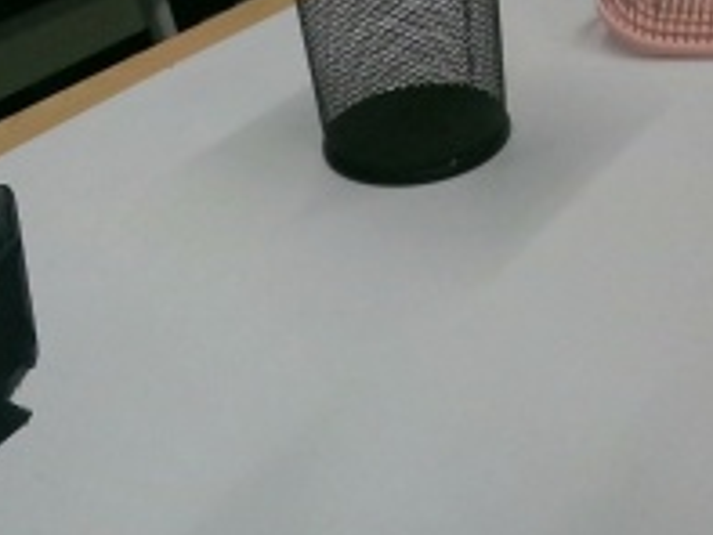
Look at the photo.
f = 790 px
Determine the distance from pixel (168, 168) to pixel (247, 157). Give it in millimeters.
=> about 39 mm
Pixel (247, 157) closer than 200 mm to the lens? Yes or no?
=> no
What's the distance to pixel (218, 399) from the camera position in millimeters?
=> about 239 mm
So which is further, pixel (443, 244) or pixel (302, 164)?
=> pixel (302, 164)
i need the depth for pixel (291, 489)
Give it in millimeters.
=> about 207 mm
